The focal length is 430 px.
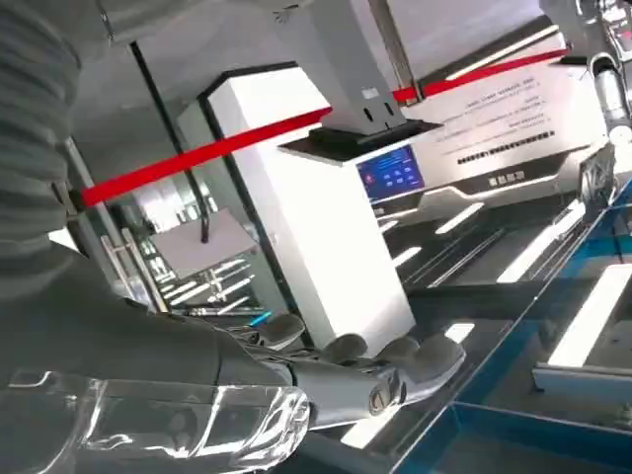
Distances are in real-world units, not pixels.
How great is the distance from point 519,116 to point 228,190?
15.536ft

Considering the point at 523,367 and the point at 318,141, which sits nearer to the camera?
the point at 318,141

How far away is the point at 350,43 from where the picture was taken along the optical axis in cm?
132.6

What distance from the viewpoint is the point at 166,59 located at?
2690 millimetres

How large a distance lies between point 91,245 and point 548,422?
2940 mm

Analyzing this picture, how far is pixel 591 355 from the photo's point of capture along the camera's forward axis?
2343 mm

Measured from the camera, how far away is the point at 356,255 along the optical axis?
374.4cm

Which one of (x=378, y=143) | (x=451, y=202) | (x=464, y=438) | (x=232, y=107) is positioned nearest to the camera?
(x=378, y=143)

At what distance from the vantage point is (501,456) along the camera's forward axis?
2075 millimetres

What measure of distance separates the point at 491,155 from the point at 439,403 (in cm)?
529.7

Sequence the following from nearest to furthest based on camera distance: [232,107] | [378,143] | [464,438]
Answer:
[378,143]
[464,438]
[232,107]

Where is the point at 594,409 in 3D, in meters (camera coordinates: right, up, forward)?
(1.448, -0.897, 2.074)

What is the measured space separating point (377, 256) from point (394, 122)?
2599 mm

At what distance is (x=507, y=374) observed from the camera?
2.559m

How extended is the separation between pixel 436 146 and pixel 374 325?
4333 mm

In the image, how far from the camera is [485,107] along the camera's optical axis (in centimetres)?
649.8

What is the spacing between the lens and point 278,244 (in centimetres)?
364.8

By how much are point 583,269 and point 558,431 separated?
2087 millimetres

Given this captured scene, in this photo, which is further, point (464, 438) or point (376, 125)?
point (464, 438)

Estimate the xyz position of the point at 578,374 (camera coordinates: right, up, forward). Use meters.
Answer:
(1.395, -0.735, 2.139)

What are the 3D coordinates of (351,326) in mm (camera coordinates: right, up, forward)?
(300, -750, 3571)

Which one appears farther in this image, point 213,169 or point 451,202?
point 451,202

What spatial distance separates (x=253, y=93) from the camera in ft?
11.163
